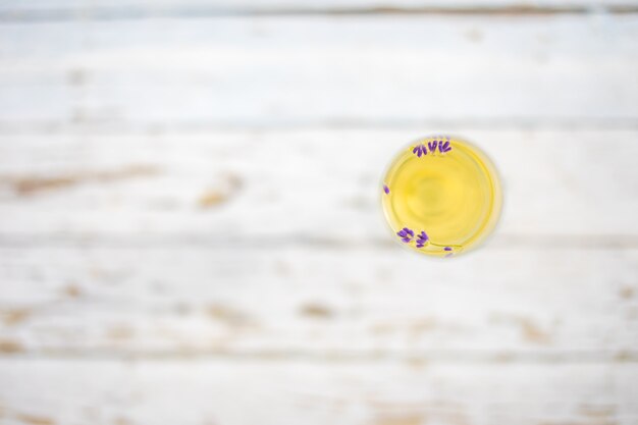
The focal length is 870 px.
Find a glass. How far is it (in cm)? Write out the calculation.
Position in the image: (441, 196)
Edges: (405, 147), (478, 245)
Size in pixels = sqrt((478 - 405)^2 + (245 - 147)^2) = 122 px
Real size ≈ 7.0 cm
Depth = focal length * real size / size in pixels = 870 * 7.0 / 122 = 49.9 cm
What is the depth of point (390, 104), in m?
0.524
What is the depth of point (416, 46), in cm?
52.7
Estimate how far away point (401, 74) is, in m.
0.526
